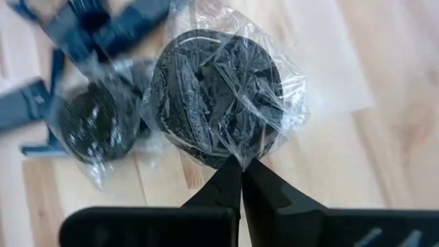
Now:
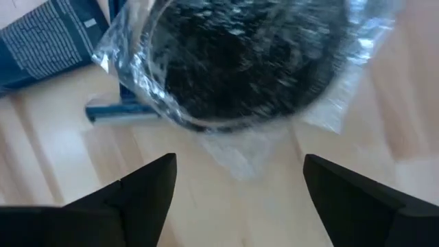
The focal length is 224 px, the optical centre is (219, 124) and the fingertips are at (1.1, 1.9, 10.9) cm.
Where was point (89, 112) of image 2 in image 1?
[24, 150]
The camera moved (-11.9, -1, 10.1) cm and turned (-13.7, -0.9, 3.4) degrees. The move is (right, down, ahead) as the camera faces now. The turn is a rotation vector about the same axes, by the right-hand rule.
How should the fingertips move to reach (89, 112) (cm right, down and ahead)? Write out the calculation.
In image 1: (24, 150)
Lens distortion: small
With the camera's turn undone = (24, 150) rotated by (13.7, 0.9, -3.4) degrees = (31, 107)
Shift in x = 31 - 89 = -58 px
Pixels from centre = 31 - 219 = -188 px
Depth = (focal length * move right - pixels from centre * move ahead) / shift = (224 * (-11.9) - (-188) * 10.1) / (-58) = (-2665.6 - (-1898.8)) / (-58) = -766.8 / (-58) = 13.2 cm
Right of the camera = (x - centre x) * depth / focal length = (89 - 219) * 13.2 / 224 = -7.7 cm
Down from the camera = (y - centre y) * depth / focal length = (112 - 124) * 13.2 / 224 = -0.7 cm
From the fingertips = (right, down, depth) - fingertips = (-7.7, -0.7, 13.2) - (1.1, 1.9, 10.9) = (-8.8, -2.6, 2.3) cm
Would closing now pinch that exact spot? no
